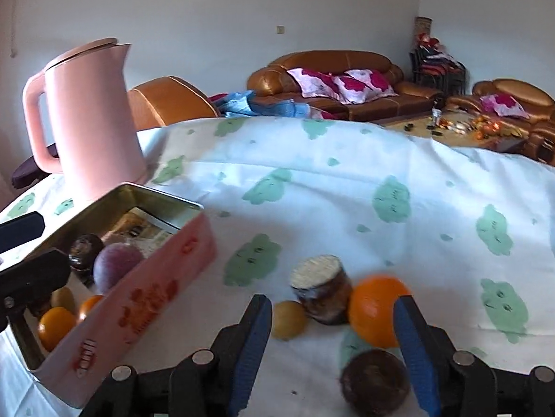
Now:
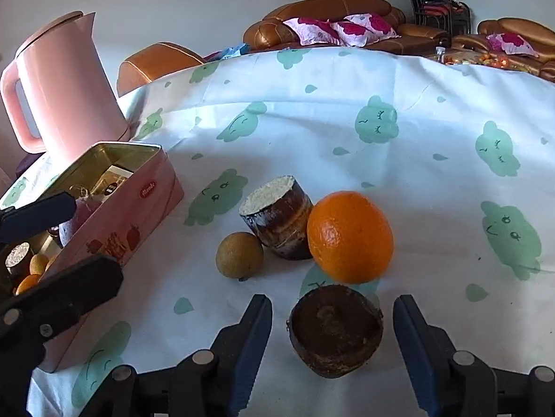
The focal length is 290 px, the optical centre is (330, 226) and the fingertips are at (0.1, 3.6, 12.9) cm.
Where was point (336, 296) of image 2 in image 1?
[379, 358]
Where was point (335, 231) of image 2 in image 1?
[376, 307]
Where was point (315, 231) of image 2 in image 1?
[359, 306]
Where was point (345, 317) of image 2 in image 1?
[385, 373]
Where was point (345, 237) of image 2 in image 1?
[384, 312]
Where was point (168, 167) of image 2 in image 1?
[208, 226]
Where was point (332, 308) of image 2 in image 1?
[377, 367]
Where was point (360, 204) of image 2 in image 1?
[395, 286]
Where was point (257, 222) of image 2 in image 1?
[310, 295]
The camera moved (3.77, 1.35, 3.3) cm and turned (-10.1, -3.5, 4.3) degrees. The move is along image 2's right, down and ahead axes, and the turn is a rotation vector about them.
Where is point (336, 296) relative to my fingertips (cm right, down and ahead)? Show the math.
In image 1: (379, 358)
Lens distortion: too large to triangulate
Depth by eye ≈ 11.9 cm
Right of the camera = (x - centre x) × depth / focal length = (336 - 330) × 11.9 / 290 = 0.2 cm
Down from the camera = (y - centre y) × depth / focal length = (296 - 226) × 11.9 / 290 = 2.9 cm
Offset = (right, down, depth) - fingertips = (0.2, 2.9, 11.9) - (0.1, 3.6, 12.9) = (0.1, -0.7, -1.0) cm
Between the fingers? yes
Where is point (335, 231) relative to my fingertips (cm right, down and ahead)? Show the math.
In image 1: (376, 307)
Lens distortion: small
Without the rotation = (376, 307) rotated by (10.1, 3.5, -4.3) degrees = (397, 250)
Disparity in x = 397 - 335 = 62 px
Pixels from centre = 397 - 330 = 67 px
Depth = (focal length × move right - pixels from centre × move ahead) / disparity = (290 × 3.77 - 67 × 3.3) / 62 = (1093.3 - 221.1) / 62 = 872.2 / 62 = 14.1 cm
Right of the camera = (x - centre x) × depth / focal length = (335 - 330) × 14.1 / 290 = 0.2 cm
Down from the camera = (y - centre y) × depth / focal length = (231 - 226) × 14.1 / 290 = 0.2 cm
Offset = (right, down, depth) - fingertips = (0.2, 0.2, 14.1) - (0.1, 3.6, 12.9) = (0.1, -3.4, 1.2) cm
Between the fingers? no
